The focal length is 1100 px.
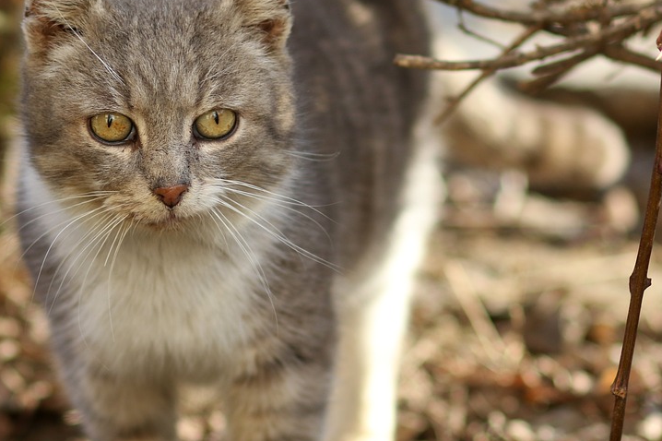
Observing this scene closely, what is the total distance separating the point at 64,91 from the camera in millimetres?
2480

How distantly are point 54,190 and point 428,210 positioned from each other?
1924 mm

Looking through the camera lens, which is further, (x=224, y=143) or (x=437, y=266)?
(x=437, y=266)

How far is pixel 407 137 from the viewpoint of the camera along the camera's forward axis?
3.83m

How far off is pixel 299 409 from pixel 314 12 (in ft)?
4.14

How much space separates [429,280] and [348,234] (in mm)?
1772

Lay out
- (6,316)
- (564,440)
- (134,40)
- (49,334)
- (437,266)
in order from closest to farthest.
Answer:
(134,40) → (49,334) → (564,440) → (6,316) → (437,266)

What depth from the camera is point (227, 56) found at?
8.28 ft

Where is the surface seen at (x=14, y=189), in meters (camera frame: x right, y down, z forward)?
(-0.89, -0.09, 3.05)

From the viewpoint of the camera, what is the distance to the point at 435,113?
162 inches

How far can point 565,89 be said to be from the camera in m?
5.97

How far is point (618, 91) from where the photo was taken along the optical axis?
6005 millimetres

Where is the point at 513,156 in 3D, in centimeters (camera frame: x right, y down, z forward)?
(79, -28, 486)

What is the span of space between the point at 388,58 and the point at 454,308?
143 centimetres

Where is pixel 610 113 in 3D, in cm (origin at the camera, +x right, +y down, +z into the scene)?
(149, -57, 602)

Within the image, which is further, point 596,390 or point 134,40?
point 596,390

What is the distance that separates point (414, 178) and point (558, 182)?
6.67 ft

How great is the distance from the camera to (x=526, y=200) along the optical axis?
19.2ft

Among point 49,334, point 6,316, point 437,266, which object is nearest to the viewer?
point 49,334

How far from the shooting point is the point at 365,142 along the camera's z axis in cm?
346

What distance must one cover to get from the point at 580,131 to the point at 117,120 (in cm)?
290

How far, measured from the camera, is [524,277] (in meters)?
4.98

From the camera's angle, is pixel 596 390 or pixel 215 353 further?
pixel 596 390
